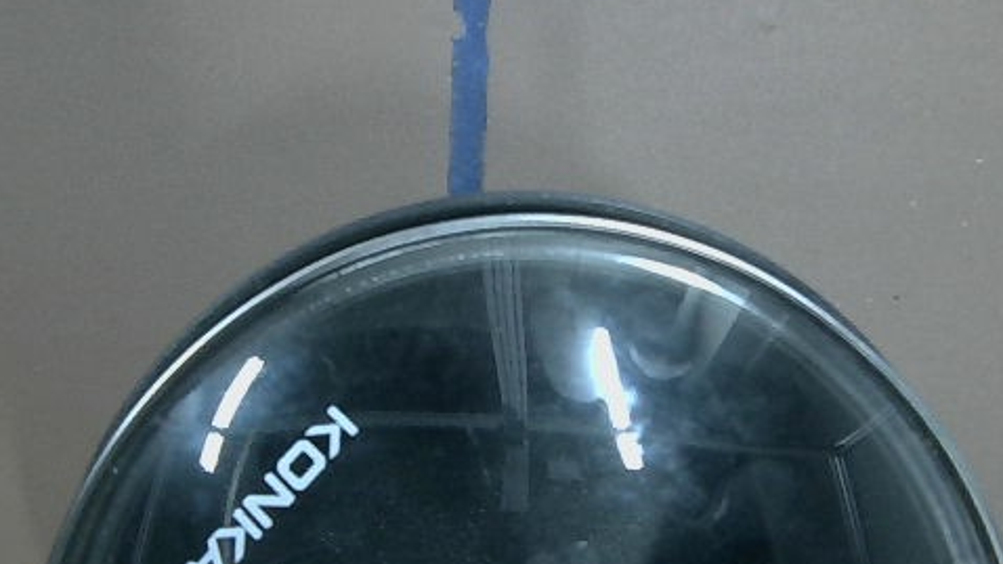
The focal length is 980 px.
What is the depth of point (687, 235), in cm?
19.2
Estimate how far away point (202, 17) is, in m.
0.259
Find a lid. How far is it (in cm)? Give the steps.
Location: (536, 399)
Opposite edges: (72, 512), (980, 512)
Size in the image = 980 - 72 = 908 px
Physical size ≈ 17.7 cm
Distance = focal length · physical size / size in the image = 980 · 17.7 / 908 = 19.1 cm
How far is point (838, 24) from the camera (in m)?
0.265
